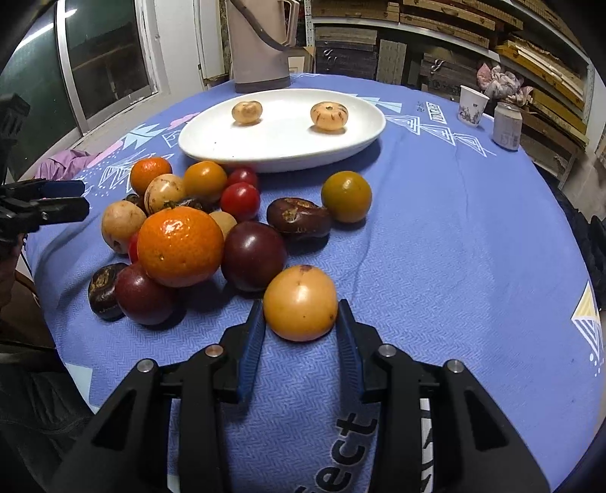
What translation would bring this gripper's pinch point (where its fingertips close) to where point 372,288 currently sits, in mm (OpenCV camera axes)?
(43, -13, 6)

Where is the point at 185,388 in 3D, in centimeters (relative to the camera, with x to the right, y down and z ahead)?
(-3.4, 4.1, 5.4)

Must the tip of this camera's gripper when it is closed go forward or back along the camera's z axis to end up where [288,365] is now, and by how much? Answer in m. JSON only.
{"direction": "back", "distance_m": 0.022}

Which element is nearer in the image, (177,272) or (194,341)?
(177,272)

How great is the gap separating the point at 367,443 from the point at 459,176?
0.271 metres

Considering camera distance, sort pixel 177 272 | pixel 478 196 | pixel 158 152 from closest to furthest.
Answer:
pixel 177 272, pixel 478 196, pixel 158 152

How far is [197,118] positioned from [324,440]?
371 millimetres

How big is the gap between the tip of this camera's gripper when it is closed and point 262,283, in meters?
0.028

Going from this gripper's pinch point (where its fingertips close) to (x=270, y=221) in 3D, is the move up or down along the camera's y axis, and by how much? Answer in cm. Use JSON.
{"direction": "up", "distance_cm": 5.5}

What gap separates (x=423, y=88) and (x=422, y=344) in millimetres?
1471

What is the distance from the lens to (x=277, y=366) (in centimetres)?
10.7

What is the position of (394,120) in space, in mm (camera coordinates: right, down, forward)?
(158, -213, 321)

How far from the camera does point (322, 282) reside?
0.112m

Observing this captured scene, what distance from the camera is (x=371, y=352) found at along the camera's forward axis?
7.5 cm

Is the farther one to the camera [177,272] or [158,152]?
[158,152]

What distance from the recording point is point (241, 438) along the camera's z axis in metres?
0.080

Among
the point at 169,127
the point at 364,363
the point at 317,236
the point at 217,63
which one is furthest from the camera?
the point at 217,63

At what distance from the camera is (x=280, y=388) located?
0.099 m

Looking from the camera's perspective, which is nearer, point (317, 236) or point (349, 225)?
point (317, 236)

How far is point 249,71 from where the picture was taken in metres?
0.454

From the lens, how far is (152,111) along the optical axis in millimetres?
1029

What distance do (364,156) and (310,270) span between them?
0.179m

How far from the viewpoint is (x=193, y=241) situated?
9.6cm

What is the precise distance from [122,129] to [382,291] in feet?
4.897

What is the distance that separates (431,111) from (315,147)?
1.195 ft

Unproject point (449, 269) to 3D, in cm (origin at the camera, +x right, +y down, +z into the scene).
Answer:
(10.5, 1.4, 13.9)

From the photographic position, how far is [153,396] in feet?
0.166
